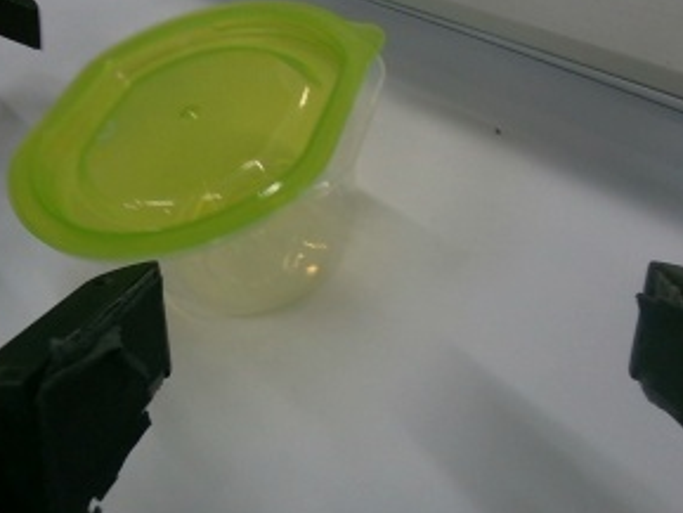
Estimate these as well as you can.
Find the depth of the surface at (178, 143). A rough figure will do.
approx. 15 cm

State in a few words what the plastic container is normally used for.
Storing food

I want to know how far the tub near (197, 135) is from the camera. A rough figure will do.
approx. 15 cm

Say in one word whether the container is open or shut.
Shut

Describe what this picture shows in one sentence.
A clear plastic container with a translucent green lid sits on a white surface between the dark jaws of a gripper.

